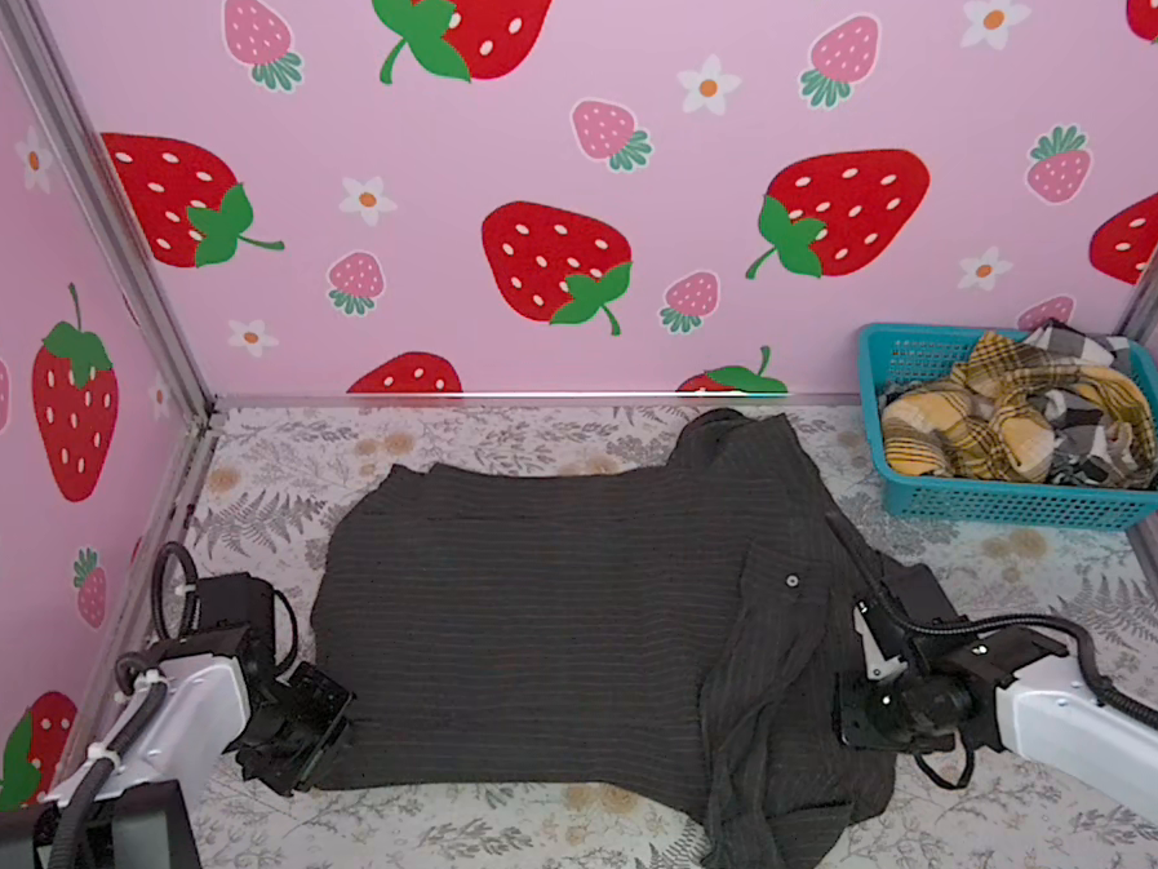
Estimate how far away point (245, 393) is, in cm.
126.2
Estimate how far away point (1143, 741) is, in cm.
53.4
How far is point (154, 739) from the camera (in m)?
0.53
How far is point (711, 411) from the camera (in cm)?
120.6
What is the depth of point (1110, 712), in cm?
56.0
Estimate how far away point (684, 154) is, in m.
1.01
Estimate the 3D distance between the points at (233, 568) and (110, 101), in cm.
50.3
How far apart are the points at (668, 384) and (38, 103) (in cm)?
75.9
